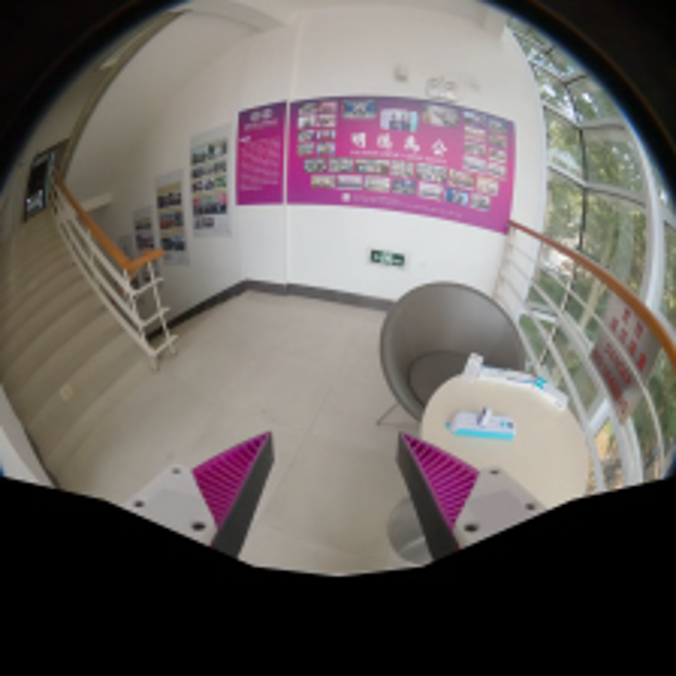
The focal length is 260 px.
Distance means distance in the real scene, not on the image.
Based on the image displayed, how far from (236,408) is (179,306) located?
3072 millimetres

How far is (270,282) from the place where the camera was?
3.014 metres

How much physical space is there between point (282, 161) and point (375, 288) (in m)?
1.655

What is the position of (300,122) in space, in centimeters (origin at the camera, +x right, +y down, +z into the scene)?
(-37.3, -209.9, 190.8)

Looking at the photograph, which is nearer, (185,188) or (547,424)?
(547,424)

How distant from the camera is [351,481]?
4.037ft

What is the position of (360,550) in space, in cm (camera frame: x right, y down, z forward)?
(10.3, 98.9, 91.1)

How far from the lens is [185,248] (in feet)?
10.234

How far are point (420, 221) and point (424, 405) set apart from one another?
1.788 m

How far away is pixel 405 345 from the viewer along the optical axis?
4.251 ft

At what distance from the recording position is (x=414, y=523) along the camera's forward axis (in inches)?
37.88

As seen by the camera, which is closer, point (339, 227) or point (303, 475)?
point (303, 475)

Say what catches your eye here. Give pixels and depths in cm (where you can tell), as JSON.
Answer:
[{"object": "grey rounded chair", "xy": [445, 318], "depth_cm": 134.2}, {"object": "small round table", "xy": [484, 414], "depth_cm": 55.5}, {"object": "staircase", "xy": [92, 273]}]

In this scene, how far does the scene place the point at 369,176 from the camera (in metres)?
2.087

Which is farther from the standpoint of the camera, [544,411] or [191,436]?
[191,436]

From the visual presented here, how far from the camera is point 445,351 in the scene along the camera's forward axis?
137.5 centimetres

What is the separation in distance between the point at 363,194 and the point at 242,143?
58.64 inches

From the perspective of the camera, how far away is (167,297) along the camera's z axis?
3750mm
